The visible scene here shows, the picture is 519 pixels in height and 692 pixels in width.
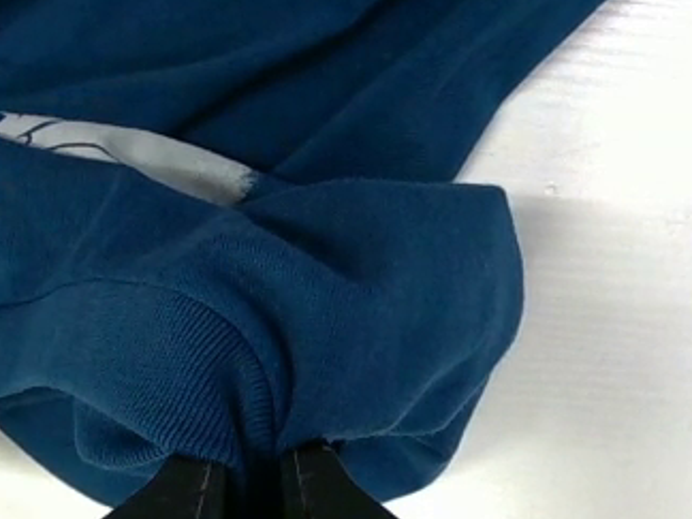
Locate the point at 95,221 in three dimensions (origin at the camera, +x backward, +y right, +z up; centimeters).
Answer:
(-17.8, -5.4, 0.8)

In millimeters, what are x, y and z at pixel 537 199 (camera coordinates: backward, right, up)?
(-248, 54, 17)

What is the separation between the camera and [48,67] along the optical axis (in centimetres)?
22.7

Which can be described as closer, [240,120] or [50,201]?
[50,201]

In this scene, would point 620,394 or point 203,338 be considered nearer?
point 203,338

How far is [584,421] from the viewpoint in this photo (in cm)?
27.0

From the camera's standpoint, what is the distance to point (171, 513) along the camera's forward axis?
3.69 inches

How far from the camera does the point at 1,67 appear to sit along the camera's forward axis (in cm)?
22.9

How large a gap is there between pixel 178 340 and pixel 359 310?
0.034 meters

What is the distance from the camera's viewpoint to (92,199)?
7.17 inches

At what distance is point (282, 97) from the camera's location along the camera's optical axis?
0.744 feet

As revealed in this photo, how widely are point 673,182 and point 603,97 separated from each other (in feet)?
0.104

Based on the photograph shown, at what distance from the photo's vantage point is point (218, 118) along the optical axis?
0.228 meters

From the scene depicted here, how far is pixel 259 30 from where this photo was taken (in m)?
0.222

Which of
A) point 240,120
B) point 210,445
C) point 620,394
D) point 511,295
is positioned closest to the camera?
point 210,445

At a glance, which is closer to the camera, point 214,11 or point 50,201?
point 50,201

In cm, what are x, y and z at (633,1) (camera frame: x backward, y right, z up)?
(-23.0, 7.3, 6.6)

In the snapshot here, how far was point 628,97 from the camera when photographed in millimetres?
238

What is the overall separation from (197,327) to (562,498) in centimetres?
18.4

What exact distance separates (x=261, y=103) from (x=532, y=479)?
0.149m

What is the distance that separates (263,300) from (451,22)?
107mm

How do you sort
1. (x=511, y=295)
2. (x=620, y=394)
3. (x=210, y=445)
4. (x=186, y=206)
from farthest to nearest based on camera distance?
(x=620, y=394)
(x=511, y=295)
(x=186, y=206)
(x=210, y=445)

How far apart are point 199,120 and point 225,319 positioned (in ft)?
0.340
